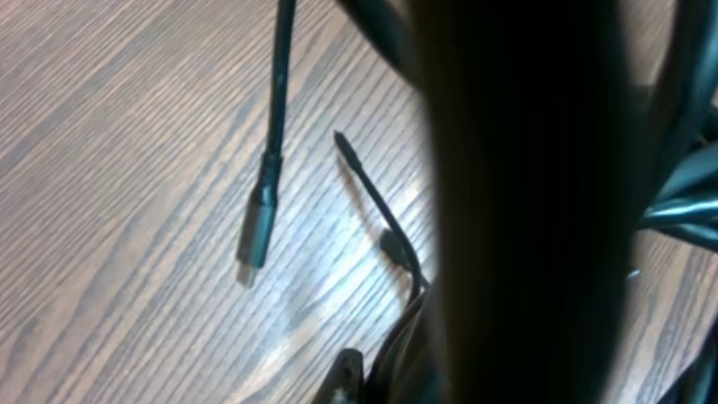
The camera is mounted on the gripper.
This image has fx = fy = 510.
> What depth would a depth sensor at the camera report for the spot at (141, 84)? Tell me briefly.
About 35.5 centimeters from the camera.
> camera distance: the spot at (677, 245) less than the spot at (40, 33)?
Yes.
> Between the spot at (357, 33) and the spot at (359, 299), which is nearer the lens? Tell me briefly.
Going with the spot at (359, 299).
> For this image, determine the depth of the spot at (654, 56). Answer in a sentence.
I'd say 35.3 centimeters.
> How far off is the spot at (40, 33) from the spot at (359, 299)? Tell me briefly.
approx 28.7 centimeters
